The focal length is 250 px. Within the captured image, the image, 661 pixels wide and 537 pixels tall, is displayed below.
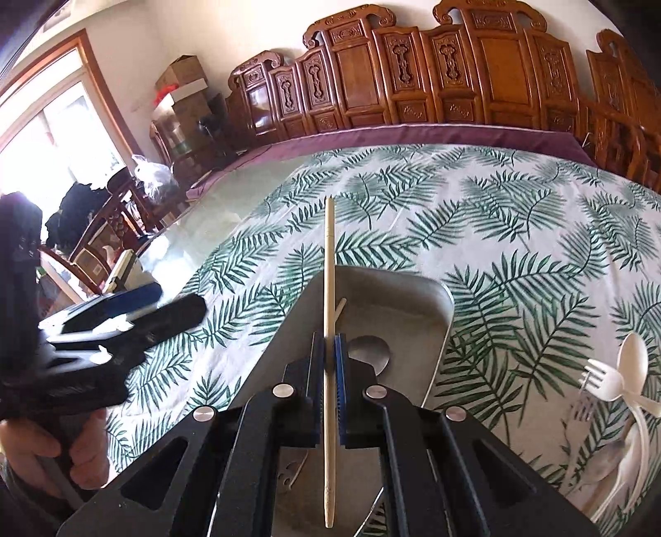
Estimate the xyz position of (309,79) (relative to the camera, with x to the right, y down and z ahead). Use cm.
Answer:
(-10.8, -108.7, 107.6)

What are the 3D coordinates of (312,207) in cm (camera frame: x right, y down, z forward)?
(-2.9, -12.2, 42.4)

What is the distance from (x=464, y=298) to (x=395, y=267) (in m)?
0.085

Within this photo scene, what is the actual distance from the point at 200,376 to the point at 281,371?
5.03 inches

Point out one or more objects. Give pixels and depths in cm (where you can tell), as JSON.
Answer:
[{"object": "metal tray", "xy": [371, 298], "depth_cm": 23.1}, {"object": "chopstick", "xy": [329, 256], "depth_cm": 14.4}, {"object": "bench", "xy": [510, 69]}]

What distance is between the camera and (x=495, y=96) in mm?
670

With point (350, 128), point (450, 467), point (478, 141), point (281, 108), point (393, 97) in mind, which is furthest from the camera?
point (281, 108)

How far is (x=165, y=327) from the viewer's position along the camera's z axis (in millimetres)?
102

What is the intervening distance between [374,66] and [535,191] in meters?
1.053

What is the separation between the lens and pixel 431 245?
276 millimetres

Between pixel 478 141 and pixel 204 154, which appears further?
pixel 204 154

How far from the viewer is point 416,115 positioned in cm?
93.0

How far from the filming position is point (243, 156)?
1.458m

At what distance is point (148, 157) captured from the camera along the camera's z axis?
1.464 metres

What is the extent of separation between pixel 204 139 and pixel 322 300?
5.912 ft

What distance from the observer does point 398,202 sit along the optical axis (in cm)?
35.5

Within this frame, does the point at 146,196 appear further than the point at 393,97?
Yes

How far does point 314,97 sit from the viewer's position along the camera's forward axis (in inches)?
44.57
